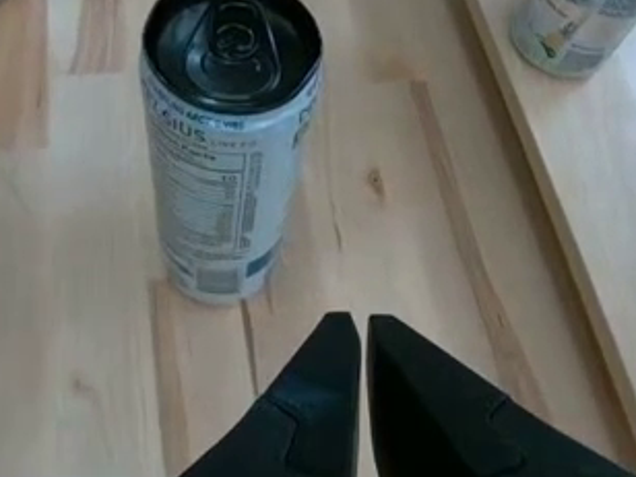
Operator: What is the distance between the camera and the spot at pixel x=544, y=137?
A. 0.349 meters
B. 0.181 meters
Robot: A
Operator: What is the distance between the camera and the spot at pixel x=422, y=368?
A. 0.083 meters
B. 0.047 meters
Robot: A
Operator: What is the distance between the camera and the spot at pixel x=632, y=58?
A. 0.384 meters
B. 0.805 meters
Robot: A
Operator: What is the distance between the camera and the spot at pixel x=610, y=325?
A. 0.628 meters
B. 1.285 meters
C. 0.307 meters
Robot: C
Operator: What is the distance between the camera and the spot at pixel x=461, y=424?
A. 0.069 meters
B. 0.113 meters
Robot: A
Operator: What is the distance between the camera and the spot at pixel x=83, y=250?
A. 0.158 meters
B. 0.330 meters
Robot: B
